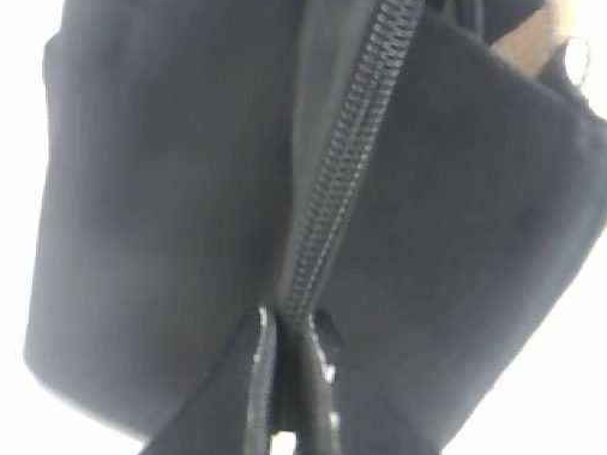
Question: Looking at this photo, what's the depth of the spot at pixel (248,357) (cm)? Number only.
Answer: 9.7

Question: Which of the spot at pixel (289,401) and the spot at pixel (191,435) is the camera farther from?
Answer: spot at pixel (289,401)

Question: What is the distance between the camera and the spot at pixel (373,450) (cm)? Number only.
Answer: 7.4

Question: Guess how far the spot at pixel (328,384) is from the lens. Use cm. Number only.
Answer: 8.9

Question: Give the depth of the spot at pixel (341,394) relative to the camera. Use cm. Number only.
Answer: 8.7

Question: Tell me how far into the scene the spot at pixel (318,333) sits, measured from the camera. Use cm. Number only.
Answer: 10.7

Question: I want to know how far the spot at pixel (248,357) is from the spot at pixel (318,333). Use cm. Number only.
Answer: 1.5

